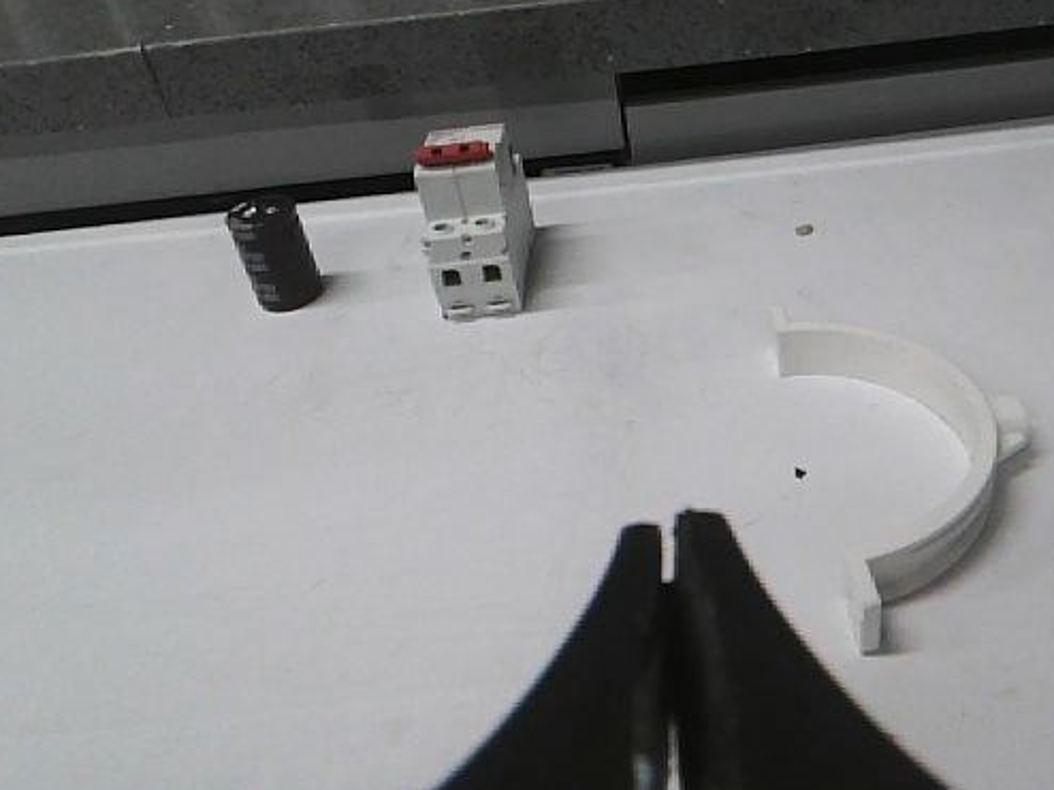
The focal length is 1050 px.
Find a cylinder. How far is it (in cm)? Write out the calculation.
Pixel: (263, 225)
Endpoints: (255, 199), (295, 308)
Span in the image = sqrt((295 - 255)^2 + (308 - 199)^2) = 116 px
Actual span: about 5.2 cm
Depth = focal length * actual span / span in the image = 1050 * 5.2 / 116 = 47.1 cm
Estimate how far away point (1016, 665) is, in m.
0.287
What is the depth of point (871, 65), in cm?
56.2
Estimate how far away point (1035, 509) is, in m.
0.334
